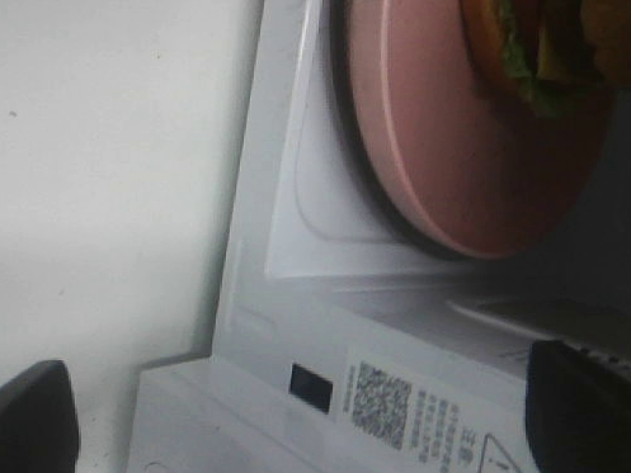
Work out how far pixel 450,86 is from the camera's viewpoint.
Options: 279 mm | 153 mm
279 mm
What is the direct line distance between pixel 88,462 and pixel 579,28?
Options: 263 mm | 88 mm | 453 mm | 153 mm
263 mm
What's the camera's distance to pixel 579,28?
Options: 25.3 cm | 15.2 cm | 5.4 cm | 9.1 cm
25.3 cm
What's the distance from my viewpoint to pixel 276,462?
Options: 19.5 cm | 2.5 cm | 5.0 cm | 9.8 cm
19.5 cm
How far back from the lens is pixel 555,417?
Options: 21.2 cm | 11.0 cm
11.0 cm
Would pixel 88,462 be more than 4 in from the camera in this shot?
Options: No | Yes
Yes
